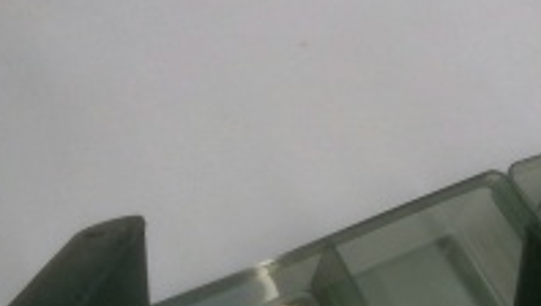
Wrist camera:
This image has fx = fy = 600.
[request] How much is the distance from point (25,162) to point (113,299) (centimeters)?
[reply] 16.6 cm
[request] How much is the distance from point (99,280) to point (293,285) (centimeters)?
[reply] 12.1 cm
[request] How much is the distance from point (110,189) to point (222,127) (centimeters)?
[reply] 5.2 cm
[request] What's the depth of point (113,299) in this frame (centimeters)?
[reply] 8.0 cm
